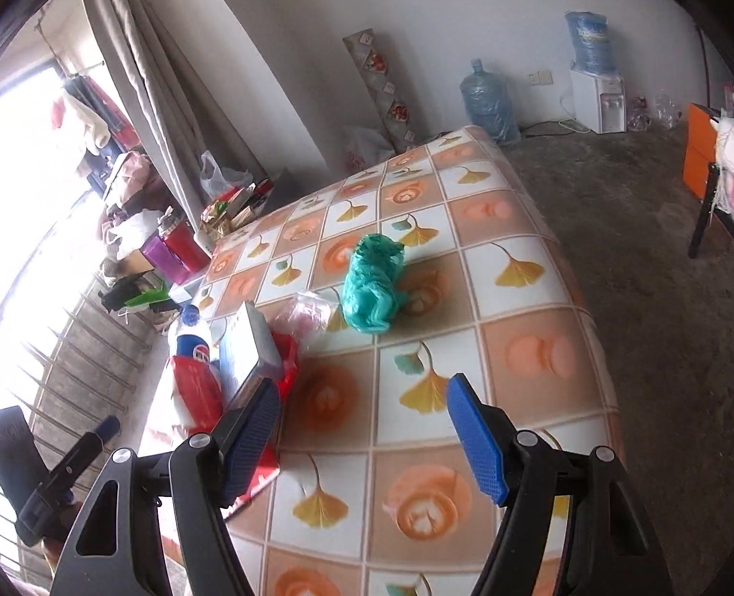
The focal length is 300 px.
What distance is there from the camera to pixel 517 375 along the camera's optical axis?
203 millimetres

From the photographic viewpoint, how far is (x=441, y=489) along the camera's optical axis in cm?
17.5

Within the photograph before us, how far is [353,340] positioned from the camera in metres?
0.299

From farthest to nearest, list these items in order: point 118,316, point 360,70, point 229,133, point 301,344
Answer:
point 118,316
point 360,70
point 229,133
point 301,344

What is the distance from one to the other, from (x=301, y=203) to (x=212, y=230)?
0.383m

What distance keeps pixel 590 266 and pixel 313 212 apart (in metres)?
0.819

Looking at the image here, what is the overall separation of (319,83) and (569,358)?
5.326 ft

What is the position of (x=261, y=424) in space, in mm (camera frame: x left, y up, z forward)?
(37, -45, 93)

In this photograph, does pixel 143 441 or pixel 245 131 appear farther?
pixel 245 131

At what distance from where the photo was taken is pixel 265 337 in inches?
11.03

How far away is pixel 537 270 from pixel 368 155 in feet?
4.370

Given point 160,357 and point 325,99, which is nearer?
point 325,99

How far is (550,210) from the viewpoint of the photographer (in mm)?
917

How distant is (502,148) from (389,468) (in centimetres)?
159.7

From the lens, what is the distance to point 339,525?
0.183m

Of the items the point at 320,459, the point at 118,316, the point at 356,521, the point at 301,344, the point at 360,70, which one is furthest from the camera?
the point at 118,316

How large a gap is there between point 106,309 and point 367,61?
174.0cm

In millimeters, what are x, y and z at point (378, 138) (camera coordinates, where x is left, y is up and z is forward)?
(-63, 842, 1392)

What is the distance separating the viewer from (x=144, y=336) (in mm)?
1542

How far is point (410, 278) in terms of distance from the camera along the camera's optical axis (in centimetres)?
31.9

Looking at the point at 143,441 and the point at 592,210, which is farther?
the point at 592,210

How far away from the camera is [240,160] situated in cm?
112.0

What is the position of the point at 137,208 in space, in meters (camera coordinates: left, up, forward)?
(0.982, 0.396, 0.939)
